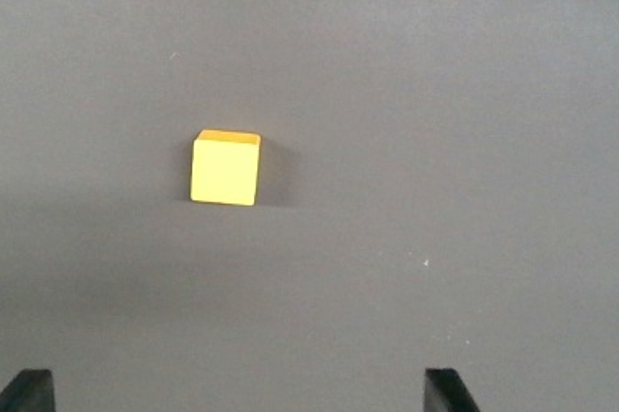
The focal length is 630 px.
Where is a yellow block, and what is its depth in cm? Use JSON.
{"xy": [225, 157], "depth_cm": 49.6}
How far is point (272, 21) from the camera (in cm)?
52.4
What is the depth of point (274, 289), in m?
0.573
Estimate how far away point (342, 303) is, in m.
0.575
